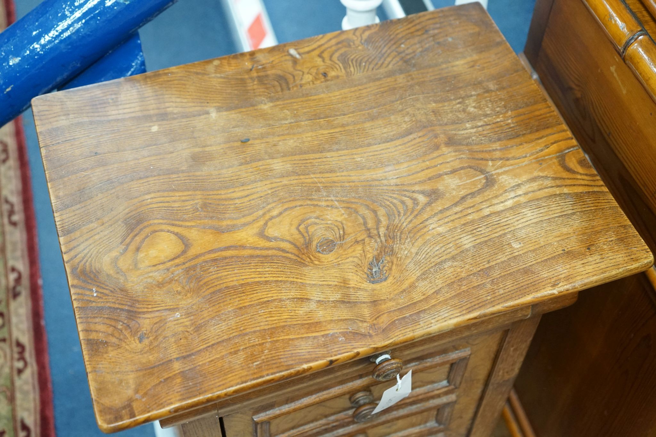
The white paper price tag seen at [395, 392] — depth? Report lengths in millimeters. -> 771 millimeters from the camera.
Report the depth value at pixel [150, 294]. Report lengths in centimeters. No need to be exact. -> It's about 69 centimeters away.
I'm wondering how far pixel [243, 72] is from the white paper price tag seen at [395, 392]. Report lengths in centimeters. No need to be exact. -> I get 28 centimeters.
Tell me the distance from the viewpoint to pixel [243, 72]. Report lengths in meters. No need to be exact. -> Roughly 0.80 meters.
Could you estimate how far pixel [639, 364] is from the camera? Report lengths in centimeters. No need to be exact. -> I'd say 83 centimeters.
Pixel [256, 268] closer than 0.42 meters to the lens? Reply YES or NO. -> NO
